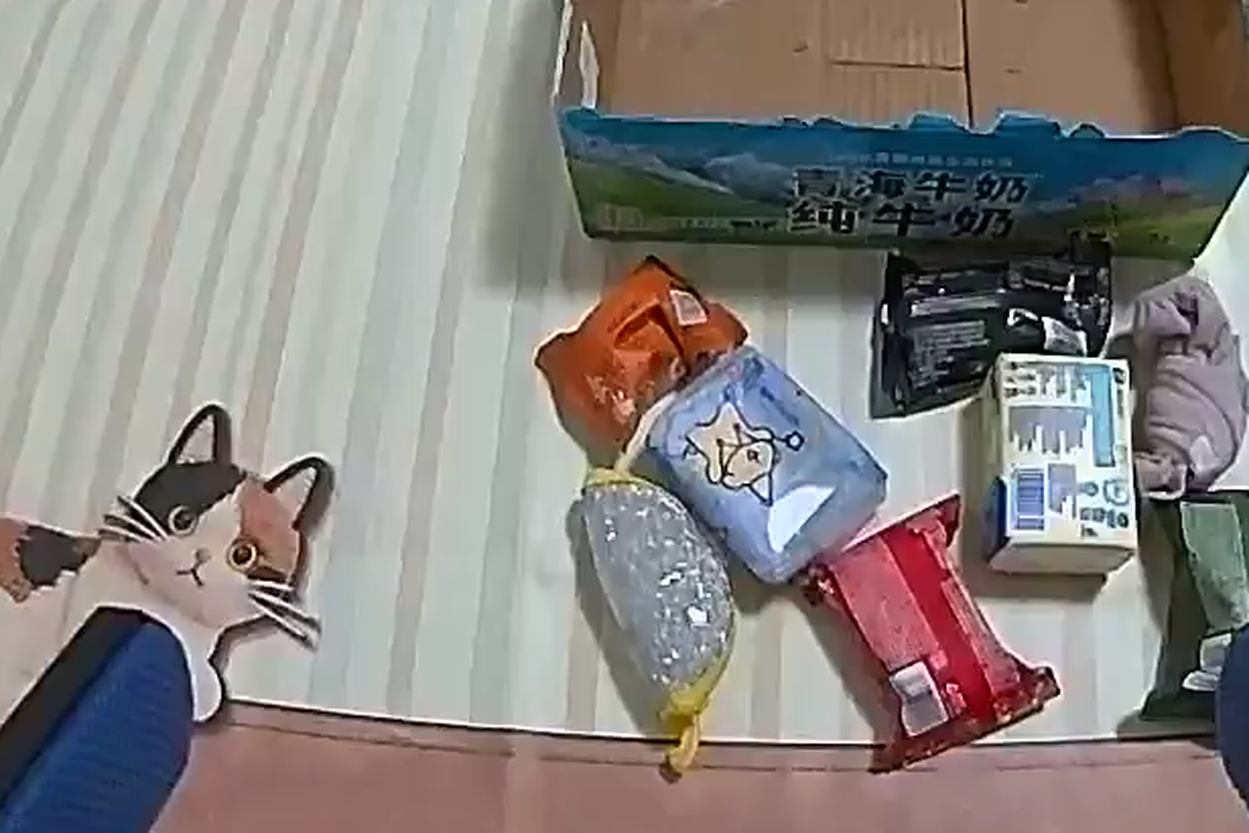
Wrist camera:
**Question:** In the camera image, which one lacks the other on its right side: the orange packet at (x=636, y=340) or the red packet at (x=923, y=636)?
(1) the orange packet (2) the red packet
**Answer:** 2

**Question:** Of two statements, 'the empty open cardboard box at (x=910, y=11) is left of the centre' and 'the empty open cardboard box at (x=910, y=11) is right of the centre', which is true, the second or the first?
(1) the second (2) the first
**Answer:** 1

**Question:** If you swept your gaze across the photo from one side edge to the other, which edge, right or left, should you start from to reach the purple cloth at (x=1191, y=389) as late as possible?
(1) right (2) left
**Answer:** 2

**Question:** Which direction, as seen by the camera, would carry the black packet at (x=977, y=315) away from the light blue pouch rather than toward it: right or left?
(1) right (2) left
**Answer:** 1

**Question:** After rotating the image 360 degrees, does the orange packet at (x=636, y=340) appear to the left of the black packet at (x=977, y=315)?
(1) yes (2) no
**Answer:** 1

**Question:** To slide the red packet at (x=923, y=636) away from the centre of the photo, which side of it should you push on, right or left?
(1) left (2) right
**Answer:** 1

